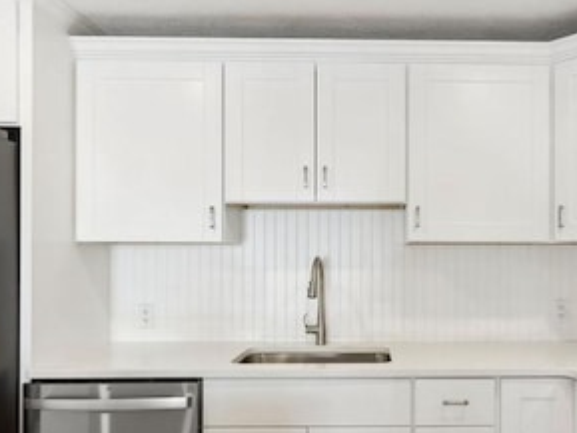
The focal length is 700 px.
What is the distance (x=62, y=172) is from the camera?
2.88m

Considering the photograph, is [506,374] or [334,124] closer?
[506,374]

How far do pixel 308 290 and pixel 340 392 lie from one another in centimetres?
72

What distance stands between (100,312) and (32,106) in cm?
94

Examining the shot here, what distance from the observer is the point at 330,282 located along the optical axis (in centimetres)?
313

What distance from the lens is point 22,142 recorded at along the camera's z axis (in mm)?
2643

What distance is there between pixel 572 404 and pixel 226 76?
1837 millimetres

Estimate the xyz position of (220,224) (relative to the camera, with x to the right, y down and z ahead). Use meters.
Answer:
(-0.26, 0.04, 2.88)

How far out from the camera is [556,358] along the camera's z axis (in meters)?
2.53

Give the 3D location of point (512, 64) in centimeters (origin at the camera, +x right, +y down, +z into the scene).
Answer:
(92, -62, 280)

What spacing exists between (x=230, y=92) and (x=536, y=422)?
1.74m

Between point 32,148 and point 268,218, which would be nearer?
point 32,148

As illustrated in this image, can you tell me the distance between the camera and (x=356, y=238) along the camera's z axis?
123 inches

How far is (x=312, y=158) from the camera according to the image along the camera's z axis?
9.38ft

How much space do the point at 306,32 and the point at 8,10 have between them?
3.66 ft

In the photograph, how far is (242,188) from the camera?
9.46 ft

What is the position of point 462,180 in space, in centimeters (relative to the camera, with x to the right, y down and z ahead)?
(71, -15, 279)

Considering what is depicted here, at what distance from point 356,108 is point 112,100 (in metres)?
0.97

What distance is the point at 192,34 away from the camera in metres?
3.14

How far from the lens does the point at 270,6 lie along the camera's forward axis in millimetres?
2768

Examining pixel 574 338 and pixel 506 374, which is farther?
pixel 574 338
